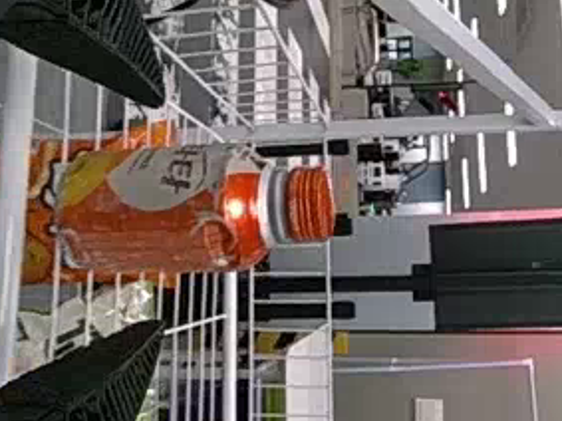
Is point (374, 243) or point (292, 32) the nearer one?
Point (374, 243)
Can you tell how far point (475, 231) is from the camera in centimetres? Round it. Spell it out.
One hundred twenty-seven centimetres
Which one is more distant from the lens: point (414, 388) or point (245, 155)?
Point (414, 388)
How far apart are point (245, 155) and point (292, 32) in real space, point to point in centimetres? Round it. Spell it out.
Four hundred thirty-four centimetres
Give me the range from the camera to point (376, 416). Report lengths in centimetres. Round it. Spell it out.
One hundred ninety-one centimetres
